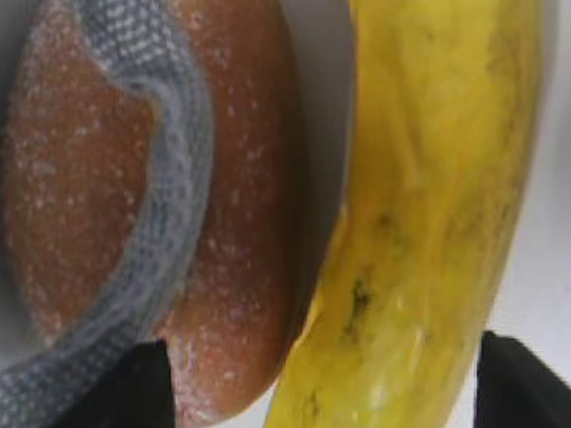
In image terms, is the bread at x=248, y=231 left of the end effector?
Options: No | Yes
Yes

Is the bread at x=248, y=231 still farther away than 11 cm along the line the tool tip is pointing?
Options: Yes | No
No

